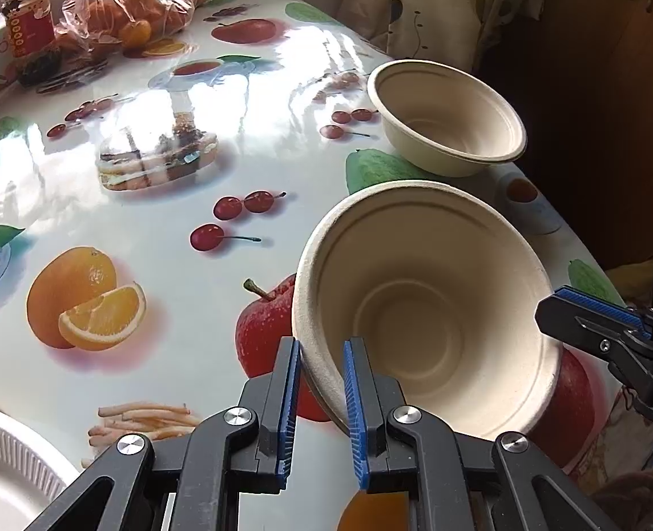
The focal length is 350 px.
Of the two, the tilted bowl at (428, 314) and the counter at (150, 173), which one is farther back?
counter
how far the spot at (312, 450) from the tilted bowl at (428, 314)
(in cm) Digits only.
9.4
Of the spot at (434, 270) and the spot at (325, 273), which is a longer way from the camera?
spot at (434, 270)
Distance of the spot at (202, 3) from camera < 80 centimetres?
Yes.
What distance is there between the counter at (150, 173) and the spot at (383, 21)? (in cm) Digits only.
64.1
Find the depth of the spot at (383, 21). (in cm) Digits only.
60.3
